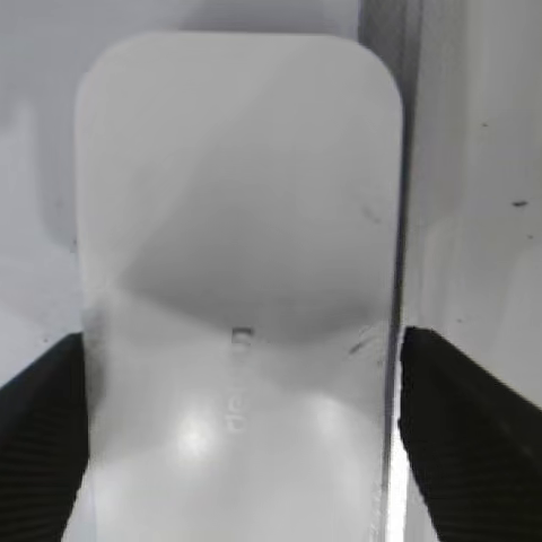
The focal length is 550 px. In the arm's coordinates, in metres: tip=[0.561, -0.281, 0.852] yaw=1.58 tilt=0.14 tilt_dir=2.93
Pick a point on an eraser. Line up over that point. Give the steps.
Eraser: at (238, 203)
Going straight down, the gripper lands at: (248, 366)
Gap right in the picture ≈ -0.002 m
Gap up in the picture ≈ 0.037 m
Picture right, in the arm's axes = (cos(yaw), sin(yaw)) = (cos(1.58), sin(1.58)) = (-0.009, 1.000)
Picture up, in the arm's axes = (-sin(yaw), cos(yaw)) = (-1.000, -0.009)
Move = gap right * picture right + gap up * picture up = -0.002 * (-0.009, 1.000) + 0.037 * (-1.000, -0.009) = (-0.037, -0.002) m
Target = tip + move = (0.561, -0.281) + (-0.037, -0.002) = (0.524, -0.283) m
Length of the move = sqrt((-0.037)^2 + (-0.002)^2) = 0.037 m
Lined up already (within 0.02 m)? 0.037 >= 0.02, so no
